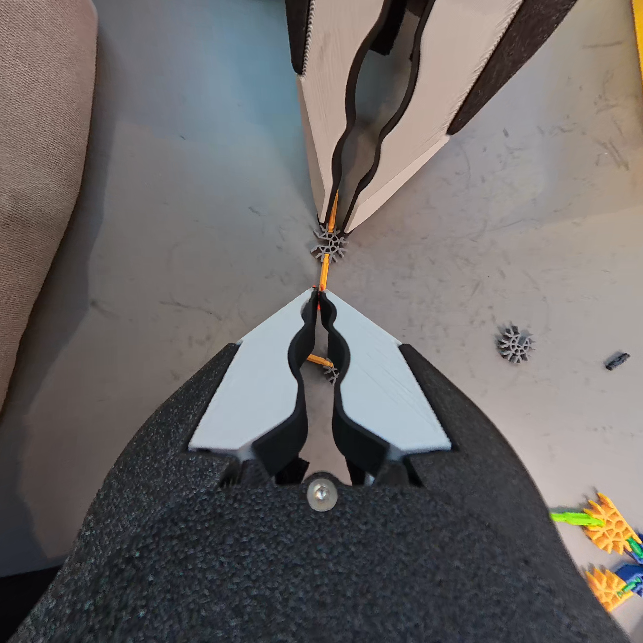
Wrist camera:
Say the depth of the point at 204,60.
[1] 6.8 cm
[2] 10.2 cm
[3] 15.2 cm
[4] 22.8 cm
[3] 15.2 cm

Distance of the point at 187,71 from the lens?
[1] 15.2 cm
[2] 8.1 cm
[1] 15.2 cm

please estimate depth for the point at 635,31
[1] 16.4 cm
[2] 9.8 cm
[1] 16.4 cm

which is nearer, the point at 171,397 or the point at 337,116
[1] the point at 337,116
[2] the point at 171,397
[2] the point at 171,397

How much farther than the point at 458,66 is the point at 420,178 from the camera?
[1] 1.4 cm
[2] 2.3 cm
[3] 6.9 cm
[4] 4.0 cm
[3] 6.9 cm

